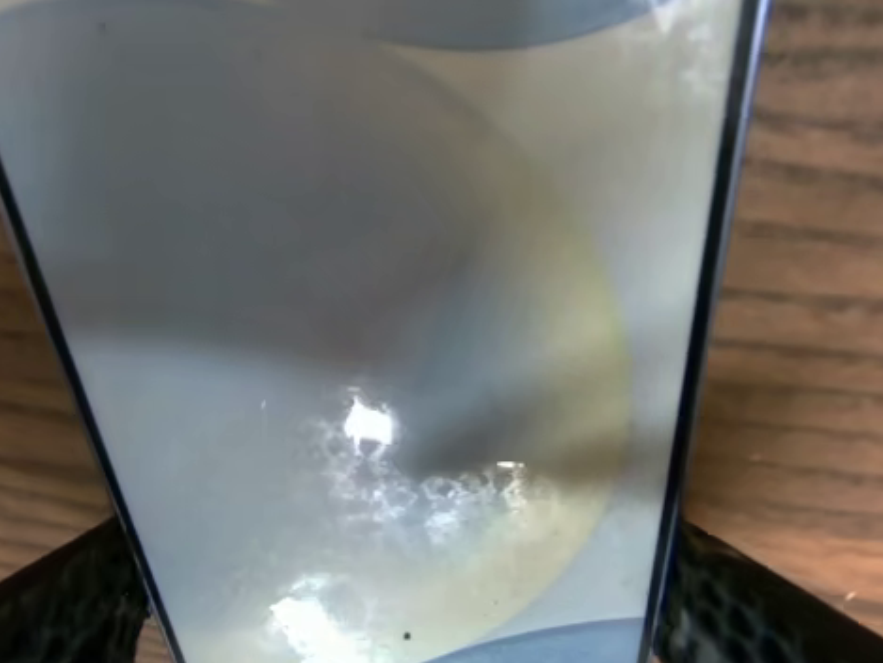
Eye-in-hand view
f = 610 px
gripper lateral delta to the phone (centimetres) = 0.4 to the left
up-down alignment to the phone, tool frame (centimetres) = 5.6 up
